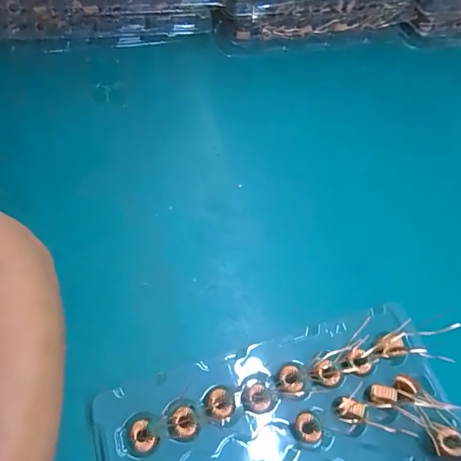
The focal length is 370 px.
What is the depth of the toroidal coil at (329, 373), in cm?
31.3
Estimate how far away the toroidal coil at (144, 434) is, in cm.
27.7
